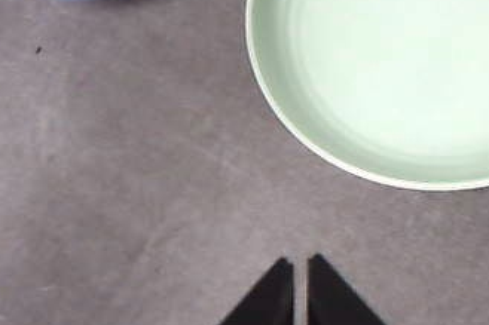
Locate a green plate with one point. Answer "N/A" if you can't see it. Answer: (461, 0)
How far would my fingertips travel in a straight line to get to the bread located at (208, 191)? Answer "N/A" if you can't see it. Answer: N/A
